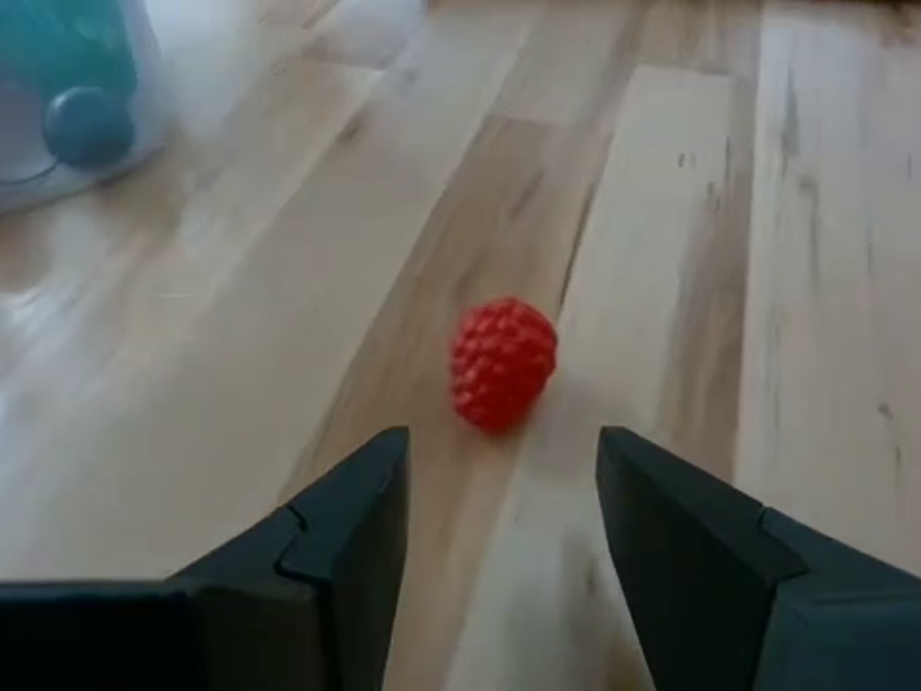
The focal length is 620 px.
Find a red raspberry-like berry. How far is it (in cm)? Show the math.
Position in the image: (503, 354)
Edge pixels: (467, 419), (529, 306)
Size in the image = sqrt((529 - 467)^2 + (419 - 306)^2) = 129 px
Physical size: about 2.7 cm
Depth = focal length * physical size / size in the image = 620 * 2.7 / 129 = 13.0 cm
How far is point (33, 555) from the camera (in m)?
0.120
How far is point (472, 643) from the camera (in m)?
0.108
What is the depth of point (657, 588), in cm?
8.1
